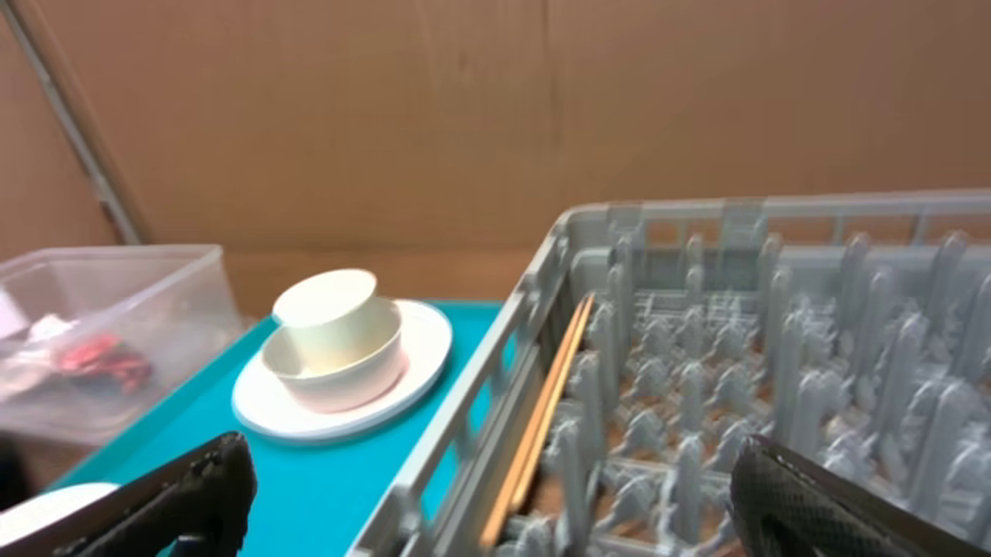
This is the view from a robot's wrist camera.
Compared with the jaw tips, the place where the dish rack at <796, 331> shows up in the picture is higher.
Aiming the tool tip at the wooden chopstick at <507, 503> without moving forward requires 0.008 metres to the right and 0.154 metres down.
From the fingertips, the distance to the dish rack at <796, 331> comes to 0.260 metres.
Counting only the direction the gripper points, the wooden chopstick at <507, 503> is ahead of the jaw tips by 0.124 metres.
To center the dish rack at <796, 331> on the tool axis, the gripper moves 0.174 metres to the right and 0.077 metres down.
